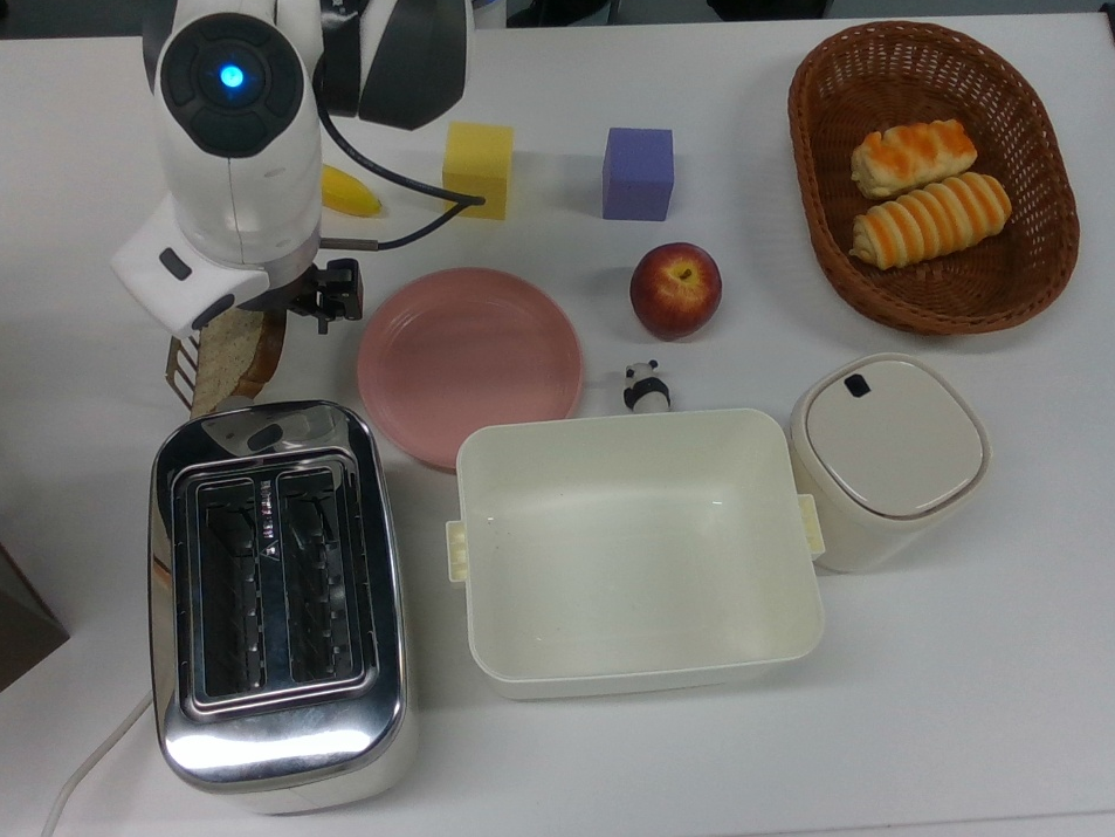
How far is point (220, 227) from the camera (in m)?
0.578
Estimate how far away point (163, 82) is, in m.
0.510
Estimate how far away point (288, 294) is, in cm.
71.3
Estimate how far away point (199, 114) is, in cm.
50.8
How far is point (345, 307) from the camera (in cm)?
78.6
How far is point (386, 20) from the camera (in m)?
0.575
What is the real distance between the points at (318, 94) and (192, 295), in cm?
14.3
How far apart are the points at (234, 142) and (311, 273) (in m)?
0.244
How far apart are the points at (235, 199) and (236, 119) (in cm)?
4.8
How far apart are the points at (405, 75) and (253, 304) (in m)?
0.206
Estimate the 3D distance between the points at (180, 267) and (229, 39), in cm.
16.4
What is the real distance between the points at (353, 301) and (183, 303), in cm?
16.7
